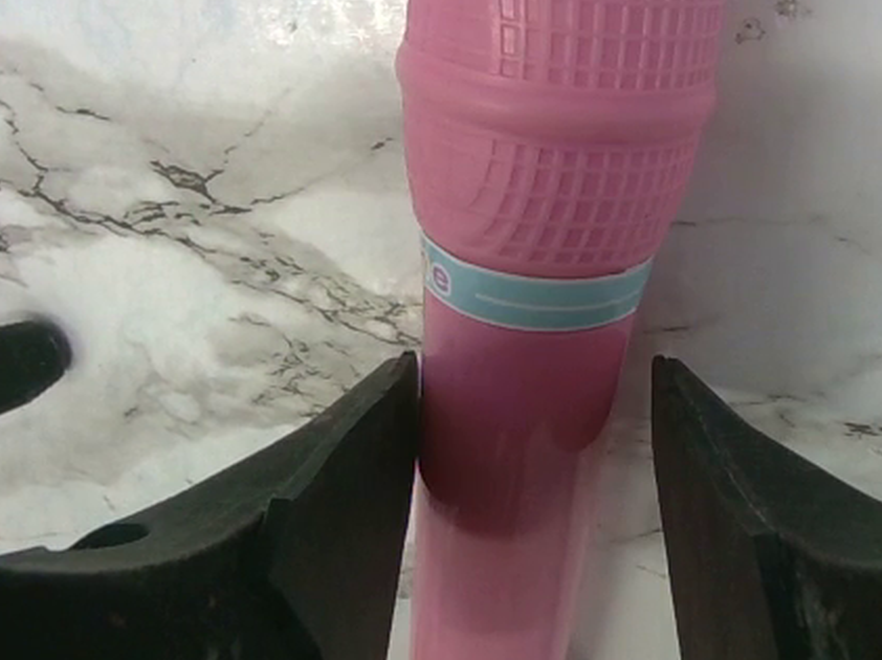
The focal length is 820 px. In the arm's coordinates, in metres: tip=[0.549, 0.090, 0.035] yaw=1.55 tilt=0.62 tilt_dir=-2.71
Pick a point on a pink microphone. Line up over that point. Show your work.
Pink microphone: pixel (556, 59)
Going straight down, the gripper lands at: (533, 377)
Offset right in the picture ≈ 0.017 m
Offset up in the picture ≈ 0.058 m
Picture right, in the arm's axes = (cos(yaw), sin(yaw)) = (cos(1.55), sin(1.55)) = (0.021, 1.000)
Picture up, in the arm's axes = (-sin(yaw), cos(yaw)) = (-1.000, 0.021)
Move = offset right × picture right + offset up × picture up = 0.017 × (0.021, 1.000) + 0.058 × (-1.000, 0.021) = (-0.058, 0.018) m
New position = tip + move = (0.549, 0.090) + (-0.058, 0.018) = (0.491, 0.108) m
Length of the move = √((-0.058)² + 0.018²) = 0.061 m
Lined up before moving (within 0.02 m)? 0.061 ≥ 0.02, so no
